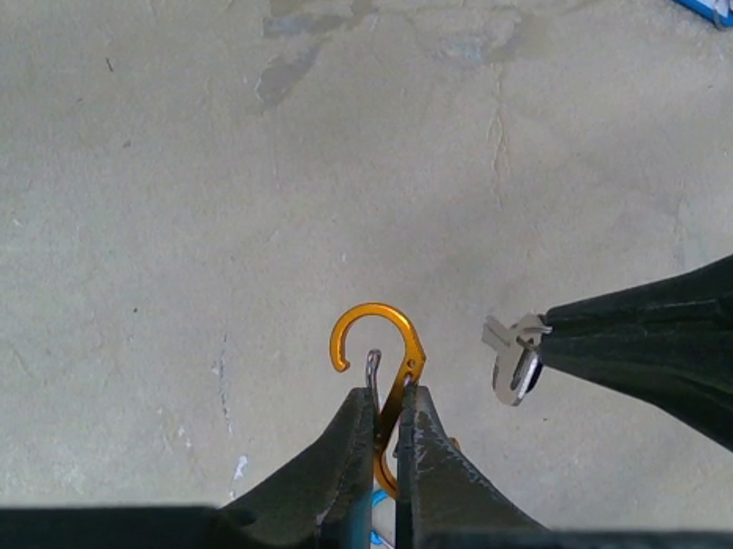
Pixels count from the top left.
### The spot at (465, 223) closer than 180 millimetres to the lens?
No

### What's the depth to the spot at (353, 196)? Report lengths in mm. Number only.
247

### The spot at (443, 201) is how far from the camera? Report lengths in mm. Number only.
252

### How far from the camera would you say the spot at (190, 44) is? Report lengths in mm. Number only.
245

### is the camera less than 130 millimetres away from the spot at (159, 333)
No

